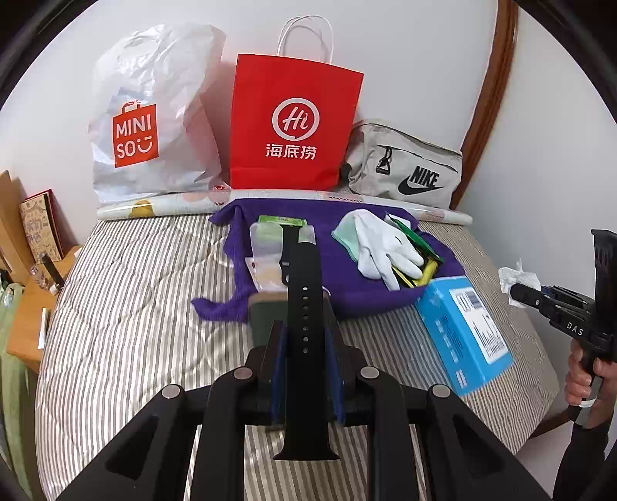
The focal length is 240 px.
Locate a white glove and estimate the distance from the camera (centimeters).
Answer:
(381, 246), 31.7 centimeters

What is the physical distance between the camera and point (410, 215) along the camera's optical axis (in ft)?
1.449

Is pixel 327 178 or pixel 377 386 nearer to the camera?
pixel 377 386

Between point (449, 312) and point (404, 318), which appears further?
point (404, 318)

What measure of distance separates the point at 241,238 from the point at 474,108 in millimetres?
819

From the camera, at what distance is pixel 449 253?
347 mm

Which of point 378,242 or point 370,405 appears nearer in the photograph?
point 370,405

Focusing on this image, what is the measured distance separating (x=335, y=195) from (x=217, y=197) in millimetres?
212

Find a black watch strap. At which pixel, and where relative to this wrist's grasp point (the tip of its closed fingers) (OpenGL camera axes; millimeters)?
[304,308], offset (0, 12, -2)

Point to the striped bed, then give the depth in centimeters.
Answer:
(127, 308), 23.2 centimeters

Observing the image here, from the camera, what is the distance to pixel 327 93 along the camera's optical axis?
0.336 meters

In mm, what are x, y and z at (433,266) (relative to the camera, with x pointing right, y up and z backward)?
(198, 2, -325)

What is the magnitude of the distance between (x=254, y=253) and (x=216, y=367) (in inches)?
5.92

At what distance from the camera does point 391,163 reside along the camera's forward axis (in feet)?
1.487

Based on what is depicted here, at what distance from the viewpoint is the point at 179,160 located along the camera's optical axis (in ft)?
1.028

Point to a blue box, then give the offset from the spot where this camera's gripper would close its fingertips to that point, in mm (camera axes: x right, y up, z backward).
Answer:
(463, 335), offset (189, -45, -97)

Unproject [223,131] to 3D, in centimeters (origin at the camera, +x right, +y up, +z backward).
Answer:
(-15.6, 26.2, -38.1)

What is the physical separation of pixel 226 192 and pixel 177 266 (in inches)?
5.91

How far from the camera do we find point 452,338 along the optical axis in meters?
0.244

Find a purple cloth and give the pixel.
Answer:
(347, 288)

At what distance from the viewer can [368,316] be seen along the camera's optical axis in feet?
0.967

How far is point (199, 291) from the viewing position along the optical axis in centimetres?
27.5
